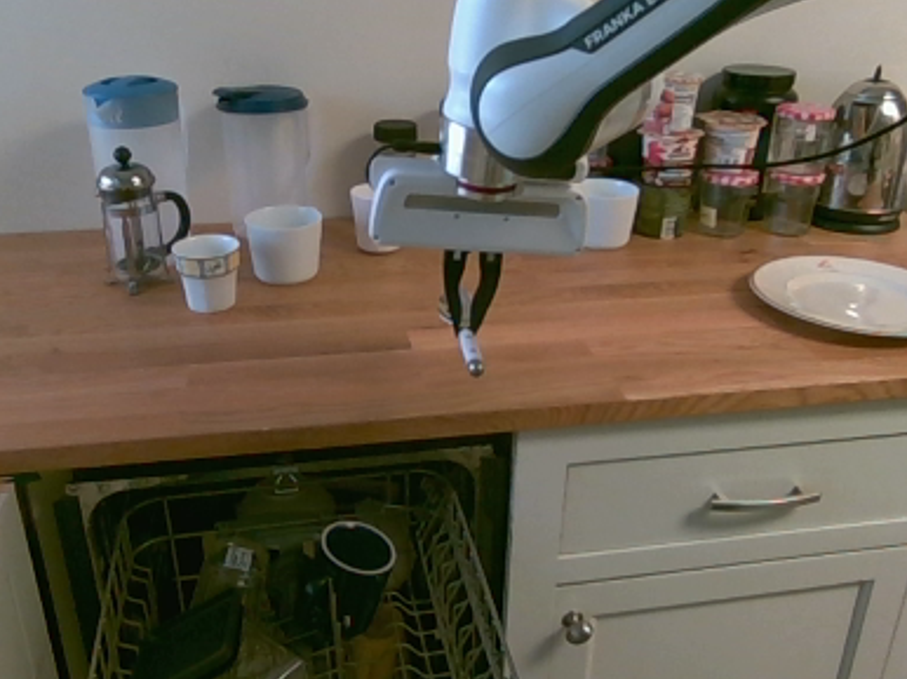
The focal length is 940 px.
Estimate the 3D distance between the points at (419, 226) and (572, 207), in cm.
13.8
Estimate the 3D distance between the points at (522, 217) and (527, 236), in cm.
2.0
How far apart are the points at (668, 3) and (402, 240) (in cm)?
34.5
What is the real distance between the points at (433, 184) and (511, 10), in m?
0.167
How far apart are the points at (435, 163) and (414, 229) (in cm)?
6.2
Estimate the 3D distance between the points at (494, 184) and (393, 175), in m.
0.091
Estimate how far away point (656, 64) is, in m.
0.605
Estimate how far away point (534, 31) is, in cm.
74.0
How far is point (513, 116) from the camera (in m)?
0.654
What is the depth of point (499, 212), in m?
0.848
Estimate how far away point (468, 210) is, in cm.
84.7
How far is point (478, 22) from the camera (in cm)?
74.3
